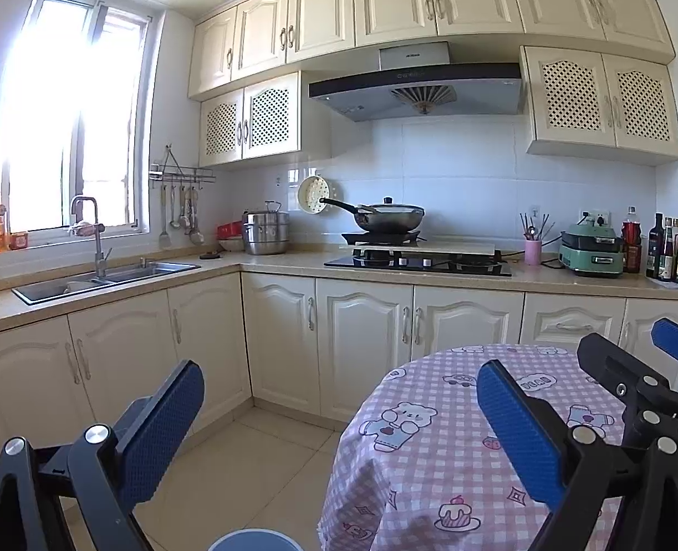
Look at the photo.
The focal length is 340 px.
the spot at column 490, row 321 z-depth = 112.3cm.
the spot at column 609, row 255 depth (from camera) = 98.2cm.
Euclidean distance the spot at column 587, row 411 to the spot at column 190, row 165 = 216.3cm.
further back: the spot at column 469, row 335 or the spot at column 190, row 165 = The spot at column 190, row 165.
